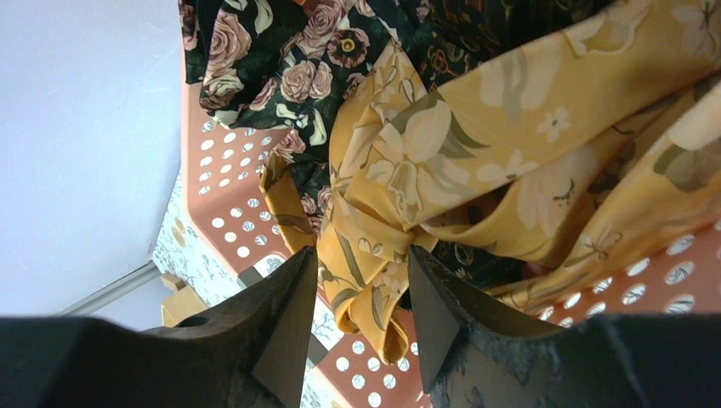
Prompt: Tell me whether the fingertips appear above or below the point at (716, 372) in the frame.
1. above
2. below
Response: 1

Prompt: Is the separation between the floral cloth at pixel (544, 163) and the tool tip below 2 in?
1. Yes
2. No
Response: 2

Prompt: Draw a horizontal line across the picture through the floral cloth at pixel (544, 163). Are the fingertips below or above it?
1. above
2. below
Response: 2

